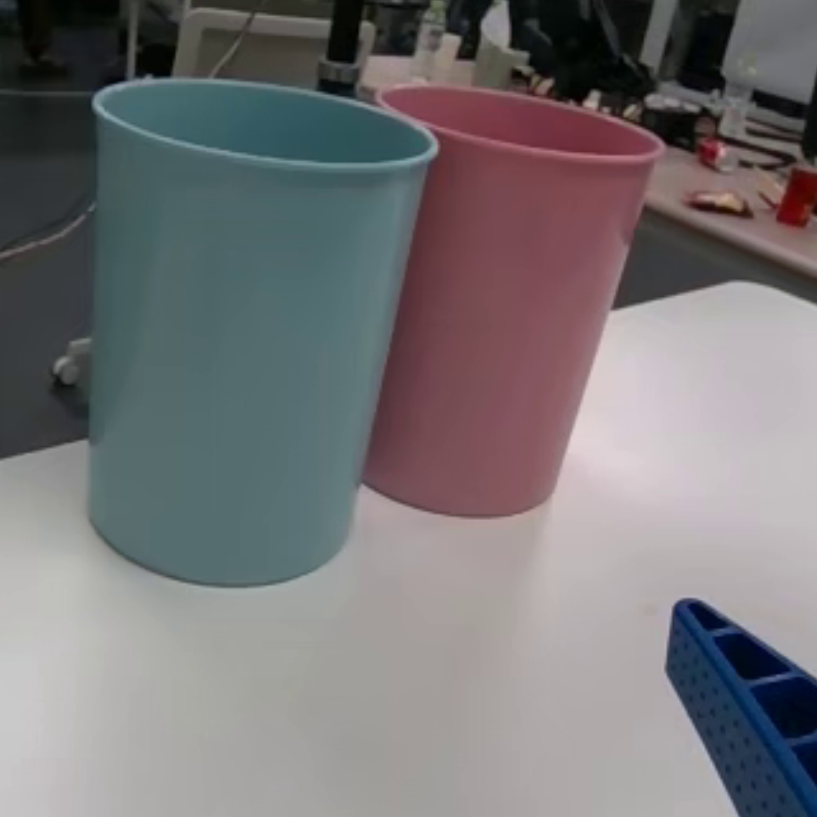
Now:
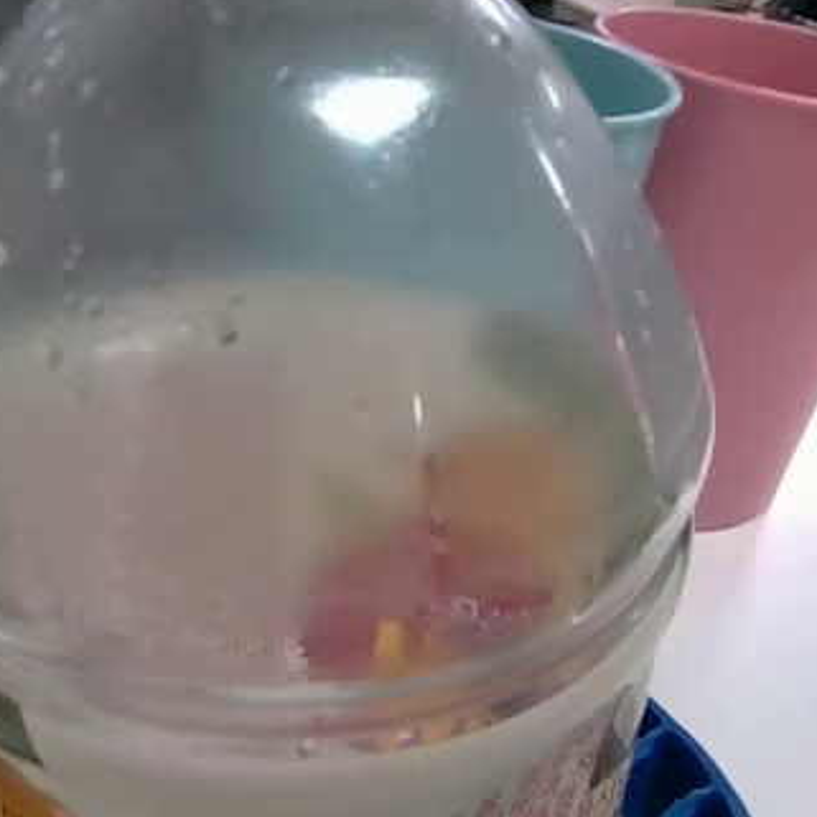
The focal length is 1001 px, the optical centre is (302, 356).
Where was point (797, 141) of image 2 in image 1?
[532, 182]
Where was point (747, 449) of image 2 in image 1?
[525, 441]
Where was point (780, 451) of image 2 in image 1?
[552, 443]
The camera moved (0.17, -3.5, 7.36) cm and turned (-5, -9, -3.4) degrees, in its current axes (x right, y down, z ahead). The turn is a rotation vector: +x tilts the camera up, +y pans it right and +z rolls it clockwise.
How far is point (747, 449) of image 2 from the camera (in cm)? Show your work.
Same point in image 1: (525, 441)
Lens distortion: small
With the camera's turn undone = (525, 441) rotated by (5, 9, 3.4) degrees = (693, 374)
Disparity in y = 374 - 449 = -75 px
Pixels from centre = 374 - 356 = 18 px
Depth = (focal length · move down - pixels from centre · move ahead) / disparity = (1001 · (-3.5) - 18 · 7.36) / (-75) = (-3503.5 - 132.48) / (-75) = -3635.98 / (-75) = 48.5 cm
